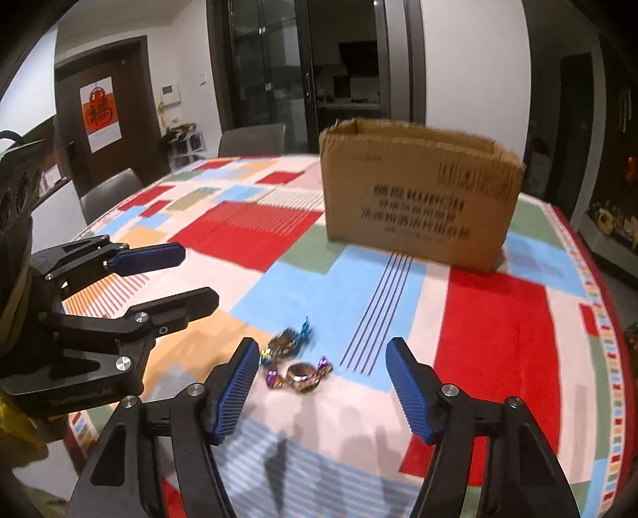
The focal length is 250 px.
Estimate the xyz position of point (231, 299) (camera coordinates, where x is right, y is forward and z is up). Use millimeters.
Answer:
(-107, 273, -29)

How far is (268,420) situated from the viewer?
0.551 feet

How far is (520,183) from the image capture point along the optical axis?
17.7 centimetres

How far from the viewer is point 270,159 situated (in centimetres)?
75.2

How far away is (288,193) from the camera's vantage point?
49.4 cm

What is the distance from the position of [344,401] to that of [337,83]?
13.513ft

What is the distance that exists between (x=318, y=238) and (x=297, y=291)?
10.7 centimetres

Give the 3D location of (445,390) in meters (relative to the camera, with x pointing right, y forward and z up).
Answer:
(0.044, 0.073, -0.041)

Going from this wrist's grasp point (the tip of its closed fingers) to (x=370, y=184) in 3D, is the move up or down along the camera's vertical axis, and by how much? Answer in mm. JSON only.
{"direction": "up", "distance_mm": 138}

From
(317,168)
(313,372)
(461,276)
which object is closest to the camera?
(313,372)

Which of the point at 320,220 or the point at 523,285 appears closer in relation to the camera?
the point at 523,285

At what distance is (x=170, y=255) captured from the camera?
149mm

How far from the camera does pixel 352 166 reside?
254 millimetres

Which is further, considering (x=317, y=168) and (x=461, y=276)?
(x=317, y=168)

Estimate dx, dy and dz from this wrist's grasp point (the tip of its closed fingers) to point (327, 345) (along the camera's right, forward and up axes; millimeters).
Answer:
(4, 90, -28)

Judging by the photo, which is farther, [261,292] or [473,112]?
[473,112]

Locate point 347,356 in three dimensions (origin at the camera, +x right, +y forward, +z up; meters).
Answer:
(0.022, 0.209, -0.072)

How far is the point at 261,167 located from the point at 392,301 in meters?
0.616

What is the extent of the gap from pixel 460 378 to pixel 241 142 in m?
1.034

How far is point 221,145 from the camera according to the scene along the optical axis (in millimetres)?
907

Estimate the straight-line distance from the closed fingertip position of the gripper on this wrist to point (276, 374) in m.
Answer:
0.087

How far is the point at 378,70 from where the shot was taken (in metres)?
2.528

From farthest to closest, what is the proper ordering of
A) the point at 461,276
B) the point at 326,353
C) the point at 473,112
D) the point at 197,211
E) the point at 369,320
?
the point at 473,112 → the point at 197,211 → the point at 461,276 → the point at 369,320 → the point at 326,353

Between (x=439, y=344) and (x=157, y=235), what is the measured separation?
1.712 ft

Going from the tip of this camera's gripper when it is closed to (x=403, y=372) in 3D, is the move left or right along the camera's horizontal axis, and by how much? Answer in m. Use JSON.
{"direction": "right", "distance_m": 0.033}

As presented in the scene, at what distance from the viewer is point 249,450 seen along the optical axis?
0.147 m

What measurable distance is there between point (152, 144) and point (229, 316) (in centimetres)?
226.4
